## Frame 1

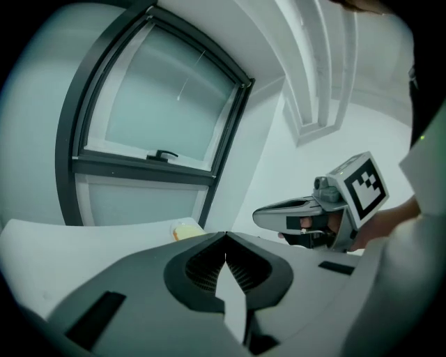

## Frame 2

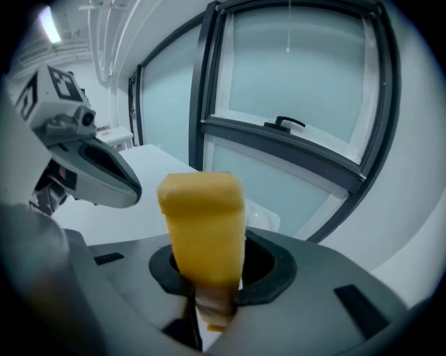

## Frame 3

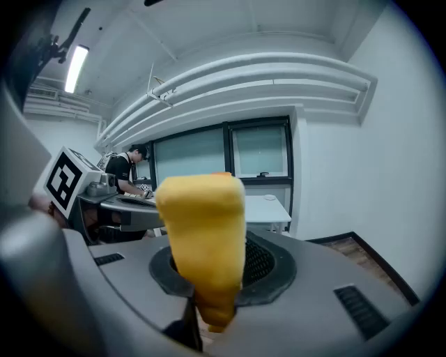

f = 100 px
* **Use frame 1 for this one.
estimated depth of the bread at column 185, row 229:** 380 mm
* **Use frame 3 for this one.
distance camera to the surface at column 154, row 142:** 1959 mm
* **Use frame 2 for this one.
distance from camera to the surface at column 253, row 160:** 561 mm
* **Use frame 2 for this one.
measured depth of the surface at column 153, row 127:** 1239 mm
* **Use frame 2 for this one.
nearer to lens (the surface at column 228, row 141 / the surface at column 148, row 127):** the surface at column 228, row 141
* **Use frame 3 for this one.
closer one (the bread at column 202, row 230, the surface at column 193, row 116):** the bread at column 202, row 230
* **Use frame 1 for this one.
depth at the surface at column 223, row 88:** 611 mm
